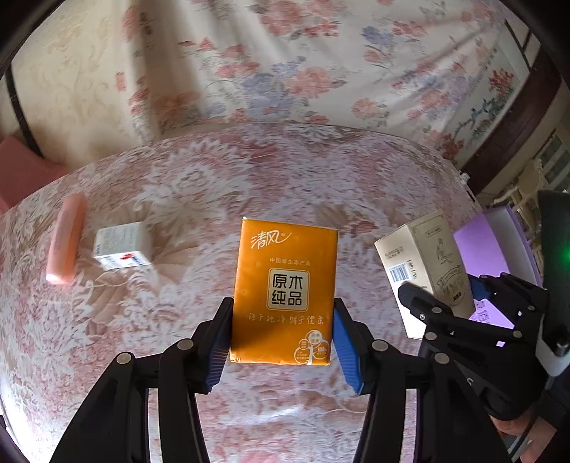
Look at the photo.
greater camera distance (the spot at 305,388, the spot at 368,228)	The spot at 368,228.
3D distance between the spot at 368,228 and the spot at 213,380	11.6 in.
range delta the spot at 222,170 minus the spot at 221,320	8.9 in.
distance from the spot at 222,170 to the spot at 305,388	12.5 in.
sensor-to-spot at 160,182 distance	11.6 in.
range to the spot at 195,101	18.4 in.
the spot at 213,380 camera range	2.7 in.
